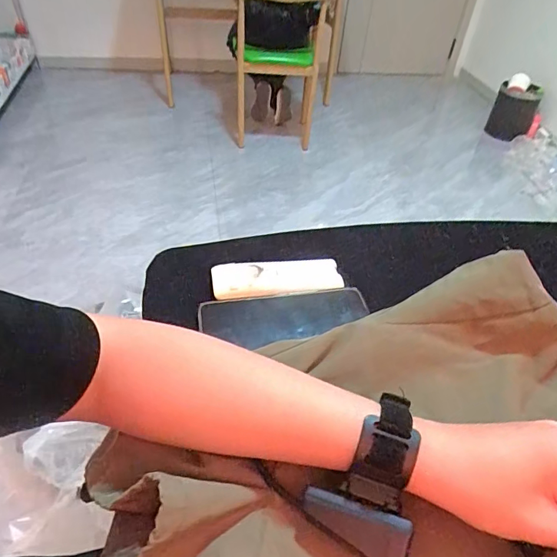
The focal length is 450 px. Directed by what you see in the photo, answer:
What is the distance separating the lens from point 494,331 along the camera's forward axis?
39.1 cm

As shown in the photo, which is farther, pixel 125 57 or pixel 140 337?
pixel 125 57

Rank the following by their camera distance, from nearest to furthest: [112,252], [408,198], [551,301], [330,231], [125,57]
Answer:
[551,301] < [330,231] < [112,252] < [408,198] < [125,57]

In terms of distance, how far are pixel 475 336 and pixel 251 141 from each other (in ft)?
6.406

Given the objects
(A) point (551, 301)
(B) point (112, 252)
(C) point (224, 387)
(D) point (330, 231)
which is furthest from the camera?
(B) point (112, 252)

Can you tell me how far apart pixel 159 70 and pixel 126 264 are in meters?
1.301

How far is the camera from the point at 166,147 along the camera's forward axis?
2.075m

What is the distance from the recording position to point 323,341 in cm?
38.7

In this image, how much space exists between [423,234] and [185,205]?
136.0cm

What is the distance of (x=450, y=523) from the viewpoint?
11.10 inches

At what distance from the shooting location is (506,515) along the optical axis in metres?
0.262

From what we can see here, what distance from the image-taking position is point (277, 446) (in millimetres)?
319

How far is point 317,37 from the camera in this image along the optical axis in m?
2.251

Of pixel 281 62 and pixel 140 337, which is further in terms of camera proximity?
pixel 281 62

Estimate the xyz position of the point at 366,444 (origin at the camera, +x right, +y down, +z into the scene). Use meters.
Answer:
(0.054, 0.103, 0.279)

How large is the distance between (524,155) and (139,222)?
1977 millimetres

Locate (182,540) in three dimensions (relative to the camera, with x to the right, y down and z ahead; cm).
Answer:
(-5.8, 15.9, 27.4)

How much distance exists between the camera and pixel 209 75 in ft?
8.205

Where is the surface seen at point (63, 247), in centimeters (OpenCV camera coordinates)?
(-73.4, -10.6, 154.7)

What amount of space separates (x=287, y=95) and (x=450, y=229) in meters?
2.171

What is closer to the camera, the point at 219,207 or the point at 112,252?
the point at 112,252

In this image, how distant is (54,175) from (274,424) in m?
1.718

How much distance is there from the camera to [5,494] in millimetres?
925
